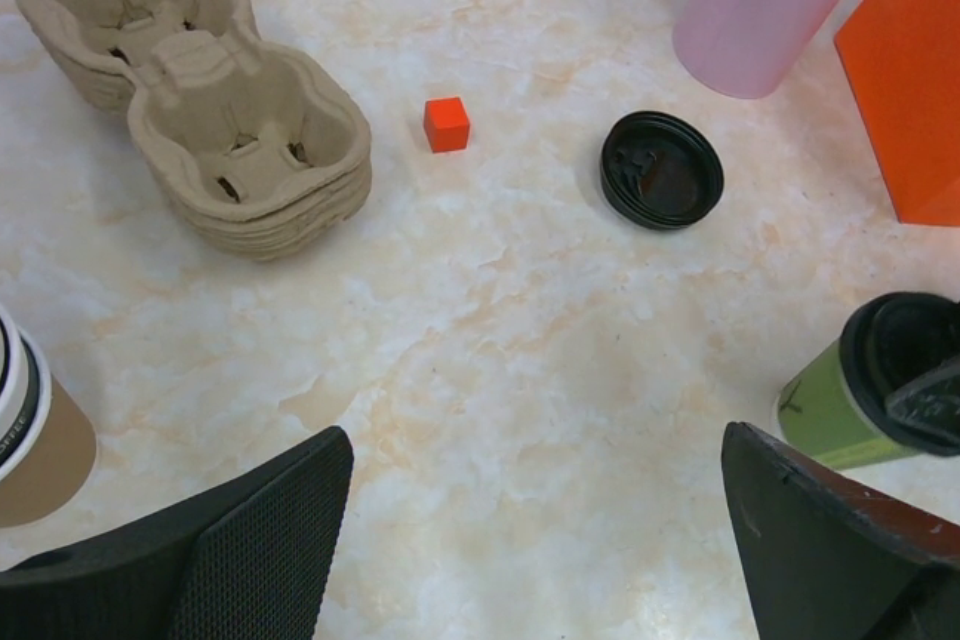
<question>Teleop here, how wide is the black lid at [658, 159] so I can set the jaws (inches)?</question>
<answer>3.6</answer>
